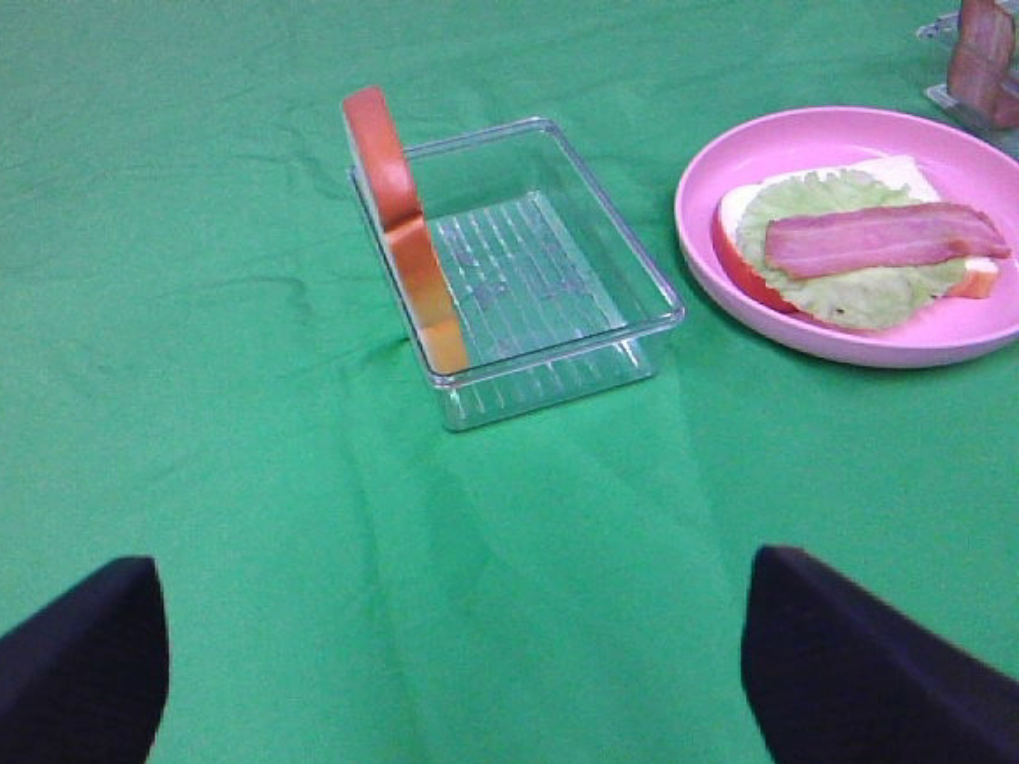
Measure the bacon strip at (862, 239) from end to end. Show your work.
Real span ~ 12.8 cm
Endpoints: (767, 250), (992, 226)
Span in the image = sqrt((992 - 767)**2 + (250 - 226)**2) = 226 px
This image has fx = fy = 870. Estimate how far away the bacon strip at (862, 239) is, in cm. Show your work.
Distance = focal length * real span / span in the image = 870 * 12.8 / 226 = 49.3 cm
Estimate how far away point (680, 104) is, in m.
0.631
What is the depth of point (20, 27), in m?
0.782
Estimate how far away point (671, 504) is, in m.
0.414
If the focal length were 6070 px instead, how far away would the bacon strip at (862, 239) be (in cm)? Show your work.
Distance = focal length * real span / span in the image = 6070 * 12.8 / 226 = 343.8 cm
